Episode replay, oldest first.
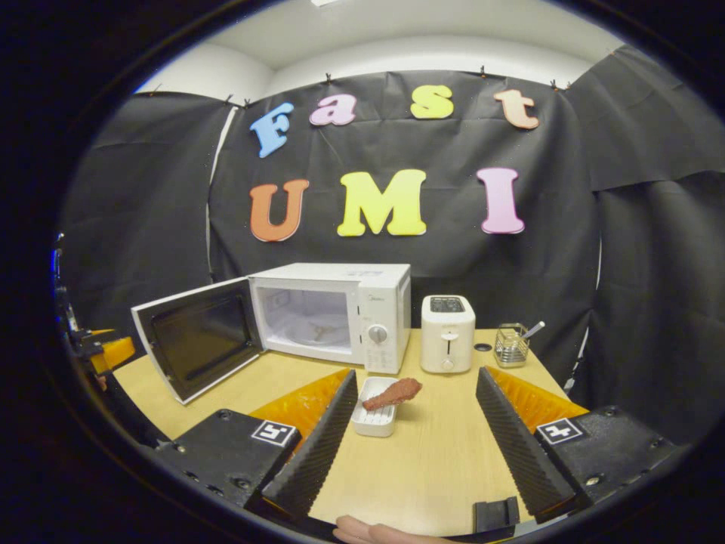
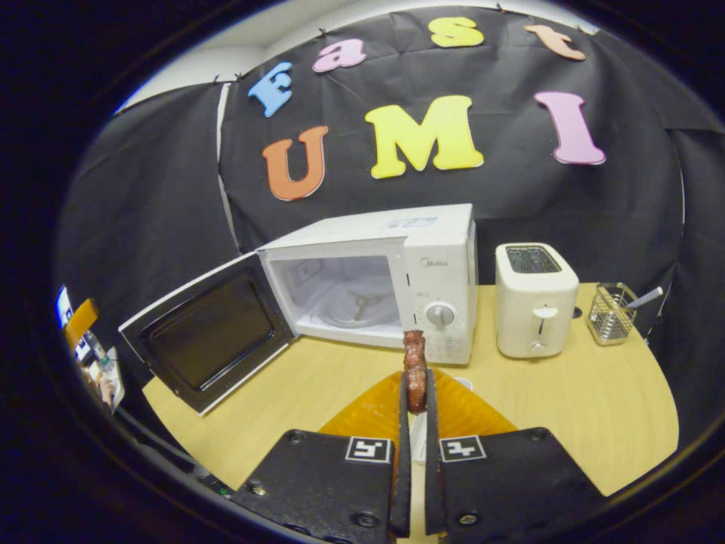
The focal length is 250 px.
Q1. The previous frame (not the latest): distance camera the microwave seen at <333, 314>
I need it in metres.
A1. 0.918 metres

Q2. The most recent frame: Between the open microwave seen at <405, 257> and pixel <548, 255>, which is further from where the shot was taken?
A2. pixel <548, 255>

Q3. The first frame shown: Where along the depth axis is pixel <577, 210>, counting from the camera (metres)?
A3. 0.663 metres

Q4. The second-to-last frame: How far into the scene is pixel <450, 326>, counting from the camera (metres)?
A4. 0.520 metres

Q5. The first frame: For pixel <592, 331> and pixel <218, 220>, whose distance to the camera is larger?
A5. pixel <218, 220>

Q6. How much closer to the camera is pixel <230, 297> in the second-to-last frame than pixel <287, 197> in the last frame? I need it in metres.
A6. 0.329 metres

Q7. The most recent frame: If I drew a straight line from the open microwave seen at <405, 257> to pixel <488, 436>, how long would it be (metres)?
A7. 0.289 metres

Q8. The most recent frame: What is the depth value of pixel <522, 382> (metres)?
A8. 0.295 metres

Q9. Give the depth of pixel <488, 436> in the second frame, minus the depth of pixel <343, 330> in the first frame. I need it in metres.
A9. -0.703 metres

